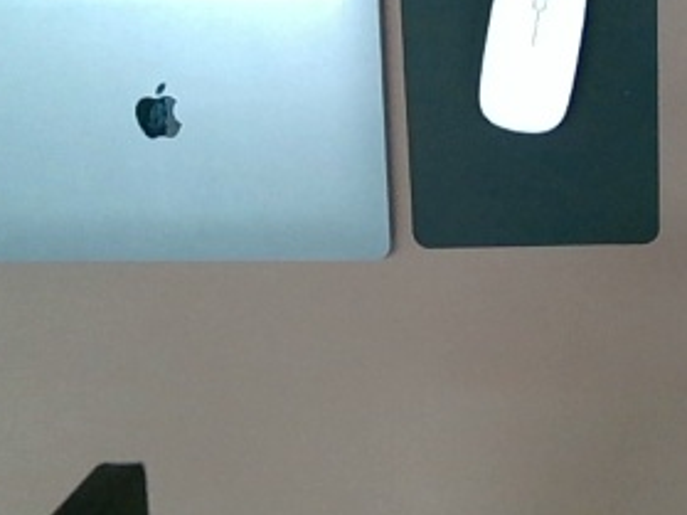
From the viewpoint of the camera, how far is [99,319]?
2.321 ft

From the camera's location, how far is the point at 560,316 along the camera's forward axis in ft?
2.106

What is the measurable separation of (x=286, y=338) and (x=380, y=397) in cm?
7.7

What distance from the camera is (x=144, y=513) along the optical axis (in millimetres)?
167

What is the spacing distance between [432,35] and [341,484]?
326 mm

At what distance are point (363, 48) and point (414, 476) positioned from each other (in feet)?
1.001

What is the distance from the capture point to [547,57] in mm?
577

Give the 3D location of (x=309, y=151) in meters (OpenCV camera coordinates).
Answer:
(-0.022, -0.070, 0.637)

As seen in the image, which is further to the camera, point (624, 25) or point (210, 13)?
point (210, 13)

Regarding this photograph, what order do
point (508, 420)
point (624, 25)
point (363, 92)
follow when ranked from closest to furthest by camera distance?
point (624, 25)
point (363, 92)
point (508, 420)

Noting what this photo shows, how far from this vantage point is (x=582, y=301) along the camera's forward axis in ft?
2.086

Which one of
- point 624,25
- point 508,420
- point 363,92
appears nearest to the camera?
point 624,25

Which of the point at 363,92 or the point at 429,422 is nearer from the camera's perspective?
the point at 363,92

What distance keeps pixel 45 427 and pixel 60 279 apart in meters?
0.114

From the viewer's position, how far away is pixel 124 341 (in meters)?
0.709

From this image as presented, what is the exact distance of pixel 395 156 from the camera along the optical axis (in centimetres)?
63.2

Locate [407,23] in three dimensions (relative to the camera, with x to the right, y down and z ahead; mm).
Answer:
(41, -150, 604)

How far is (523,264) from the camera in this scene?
2.088ft

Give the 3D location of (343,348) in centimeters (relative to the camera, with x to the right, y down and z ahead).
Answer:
(0.2, 6.2, 67.9)

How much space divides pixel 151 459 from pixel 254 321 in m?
0.134

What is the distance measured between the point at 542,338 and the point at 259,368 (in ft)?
0.653

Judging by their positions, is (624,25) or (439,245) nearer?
(624,25)

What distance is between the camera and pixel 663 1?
1.862ft
